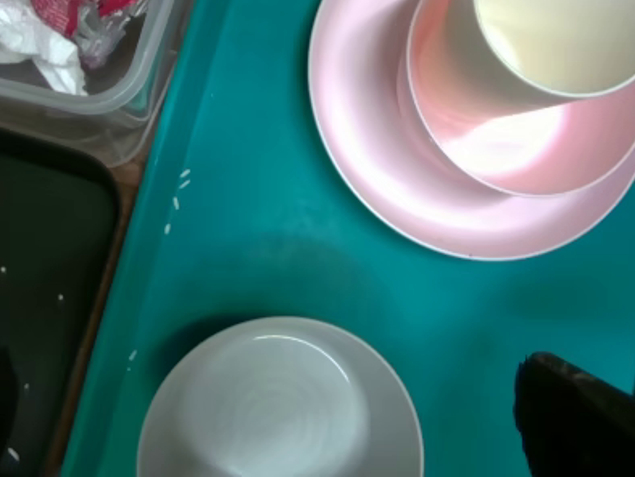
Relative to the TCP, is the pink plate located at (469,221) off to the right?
yes
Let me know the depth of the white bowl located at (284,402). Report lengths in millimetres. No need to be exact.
260
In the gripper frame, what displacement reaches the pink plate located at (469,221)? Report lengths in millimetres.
104 right, then 64 down, then 167 forward
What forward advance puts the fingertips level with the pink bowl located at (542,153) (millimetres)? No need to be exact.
189
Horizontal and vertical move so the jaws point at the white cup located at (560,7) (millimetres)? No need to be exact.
126 right, then 43 up
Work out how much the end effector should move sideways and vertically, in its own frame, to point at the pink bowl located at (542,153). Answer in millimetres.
146 right, then 35 down
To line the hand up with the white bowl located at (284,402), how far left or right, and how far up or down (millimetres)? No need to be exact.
8 right, then 139 down
